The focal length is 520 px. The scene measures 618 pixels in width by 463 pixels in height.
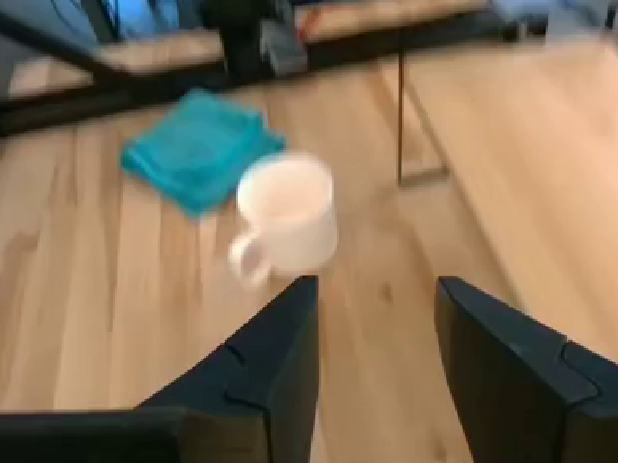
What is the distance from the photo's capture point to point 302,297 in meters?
0.092

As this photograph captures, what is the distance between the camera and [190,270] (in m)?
0.537

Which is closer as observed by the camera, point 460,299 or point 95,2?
point 460,299

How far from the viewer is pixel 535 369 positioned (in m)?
0.068

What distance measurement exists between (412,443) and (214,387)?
15.02 inches

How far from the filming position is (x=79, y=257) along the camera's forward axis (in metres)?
0.565

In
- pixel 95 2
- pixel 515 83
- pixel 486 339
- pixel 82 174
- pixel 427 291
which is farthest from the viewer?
pixel 95 2

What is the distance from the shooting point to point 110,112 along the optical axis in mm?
723

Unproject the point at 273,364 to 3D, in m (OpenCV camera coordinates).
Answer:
(-0.004, 0.017, 0.068)

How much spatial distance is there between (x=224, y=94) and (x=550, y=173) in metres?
0.487

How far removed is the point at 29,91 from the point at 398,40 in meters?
0.535

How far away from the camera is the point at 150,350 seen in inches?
19.06

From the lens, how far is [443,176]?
0.576 metres

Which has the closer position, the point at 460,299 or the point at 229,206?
the point at 460,299

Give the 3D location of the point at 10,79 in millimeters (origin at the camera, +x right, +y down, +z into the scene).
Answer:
(-435, -223, 770)

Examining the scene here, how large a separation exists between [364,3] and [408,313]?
564mm

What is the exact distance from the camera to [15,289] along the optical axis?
549mm

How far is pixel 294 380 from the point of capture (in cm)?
6.8

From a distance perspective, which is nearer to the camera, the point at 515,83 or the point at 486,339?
the point at 486,339

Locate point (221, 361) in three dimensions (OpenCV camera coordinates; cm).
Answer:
(-1.1, 1.7, 6.9)

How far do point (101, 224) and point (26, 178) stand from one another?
0.485 feet

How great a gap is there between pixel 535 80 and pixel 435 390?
0.276 m

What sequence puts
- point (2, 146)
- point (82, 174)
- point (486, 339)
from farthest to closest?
1. point (2, 146)
2. point (82, 174)
3. point (486, 339)
